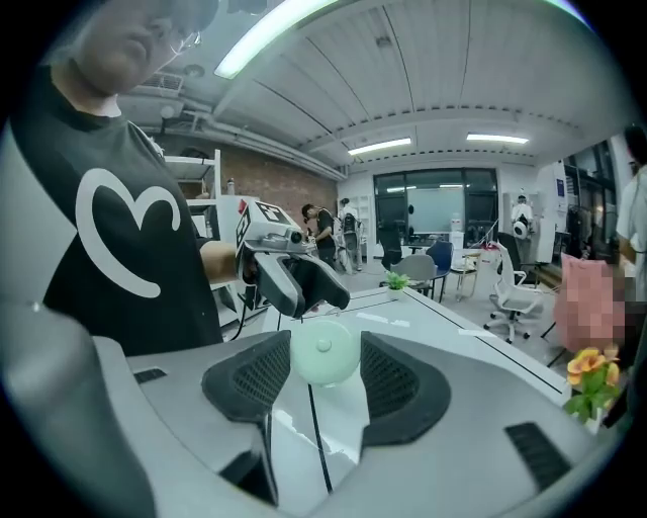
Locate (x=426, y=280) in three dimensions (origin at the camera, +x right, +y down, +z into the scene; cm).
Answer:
(101.7, 23.4, 137.6)

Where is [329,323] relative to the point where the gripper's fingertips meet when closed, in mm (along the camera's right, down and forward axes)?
(10, -1, 9)

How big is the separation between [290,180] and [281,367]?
355.7cm

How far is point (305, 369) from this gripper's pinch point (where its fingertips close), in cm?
3.2

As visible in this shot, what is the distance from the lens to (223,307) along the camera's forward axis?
5.889 ft

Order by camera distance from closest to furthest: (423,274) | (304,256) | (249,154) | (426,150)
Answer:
(304,256), (423,274), (249,154), (426,150)

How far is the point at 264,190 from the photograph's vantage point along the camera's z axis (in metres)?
2.58

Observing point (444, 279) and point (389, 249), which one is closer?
point (444, 279)

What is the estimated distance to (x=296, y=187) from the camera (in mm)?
3270

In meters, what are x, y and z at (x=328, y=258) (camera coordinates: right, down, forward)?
(0.034, 0.012, 2.106)

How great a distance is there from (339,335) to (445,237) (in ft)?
16.15

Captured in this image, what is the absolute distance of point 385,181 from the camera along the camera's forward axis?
4133 mm

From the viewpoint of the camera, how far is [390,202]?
4.23 metres

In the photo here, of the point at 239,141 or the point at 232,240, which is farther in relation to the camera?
the point at 239,141

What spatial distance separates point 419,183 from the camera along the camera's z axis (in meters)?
3.69

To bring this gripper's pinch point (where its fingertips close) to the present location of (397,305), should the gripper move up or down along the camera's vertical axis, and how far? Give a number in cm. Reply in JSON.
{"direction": "down", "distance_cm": 12.0}

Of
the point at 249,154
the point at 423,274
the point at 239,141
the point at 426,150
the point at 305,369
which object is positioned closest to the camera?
the point at 305,369

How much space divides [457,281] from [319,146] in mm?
3806

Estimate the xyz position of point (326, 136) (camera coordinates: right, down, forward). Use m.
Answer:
(0.008, -2.452, 2.604)

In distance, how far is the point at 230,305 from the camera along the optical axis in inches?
69.02

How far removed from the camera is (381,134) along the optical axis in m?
2.54

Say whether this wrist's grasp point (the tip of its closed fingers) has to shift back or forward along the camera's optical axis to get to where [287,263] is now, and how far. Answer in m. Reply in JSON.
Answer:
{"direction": "forward", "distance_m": 0.108}

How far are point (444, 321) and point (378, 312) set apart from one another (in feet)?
0.70

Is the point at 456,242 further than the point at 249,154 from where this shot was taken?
Yes

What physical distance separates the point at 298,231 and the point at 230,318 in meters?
1.88

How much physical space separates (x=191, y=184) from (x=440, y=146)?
4.96 metres

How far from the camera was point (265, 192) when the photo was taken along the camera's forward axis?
2606mm
